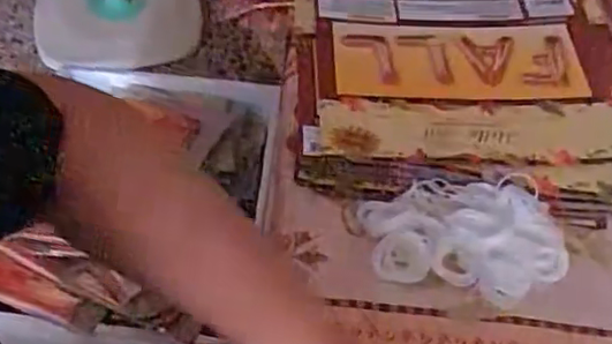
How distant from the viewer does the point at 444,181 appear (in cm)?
43.4

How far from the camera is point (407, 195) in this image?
0.43 meters

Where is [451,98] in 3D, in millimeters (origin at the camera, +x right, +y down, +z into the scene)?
(97, -49, 471)

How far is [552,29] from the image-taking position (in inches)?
20.00

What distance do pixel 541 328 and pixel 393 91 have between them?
175 mm

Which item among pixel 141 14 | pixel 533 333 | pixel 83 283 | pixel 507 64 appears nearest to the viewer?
pixel 533 333

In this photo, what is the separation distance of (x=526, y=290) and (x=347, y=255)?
103 mm

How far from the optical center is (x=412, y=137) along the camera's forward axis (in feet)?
1.47

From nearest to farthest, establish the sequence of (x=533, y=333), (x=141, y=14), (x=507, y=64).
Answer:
1. (x=533, y=333)
2. (x=507, y=64)
3. (x=141, y=14)

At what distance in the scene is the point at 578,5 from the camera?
20.85 inches

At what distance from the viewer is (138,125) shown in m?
0.38

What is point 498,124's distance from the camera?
0.46 m

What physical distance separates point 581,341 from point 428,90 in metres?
0.18

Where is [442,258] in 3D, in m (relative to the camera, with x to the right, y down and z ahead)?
(0.079, 0.050, 0.409)

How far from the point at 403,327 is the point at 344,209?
0.276ft

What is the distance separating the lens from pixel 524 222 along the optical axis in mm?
413

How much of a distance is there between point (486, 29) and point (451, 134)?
0.347ft

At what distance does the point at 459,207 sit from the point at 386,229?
0.04 m

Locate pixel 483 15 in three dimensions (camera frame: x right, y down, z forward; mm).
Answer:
(131, -116, 525)

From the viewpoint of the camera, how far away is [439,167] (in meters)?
0.44

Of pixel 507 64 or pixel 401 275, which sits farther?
pixel 507 64

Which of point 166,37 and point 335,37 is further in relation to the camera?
point 166,37

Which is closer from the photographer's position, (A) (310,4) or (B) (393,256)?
(B) (393,256)
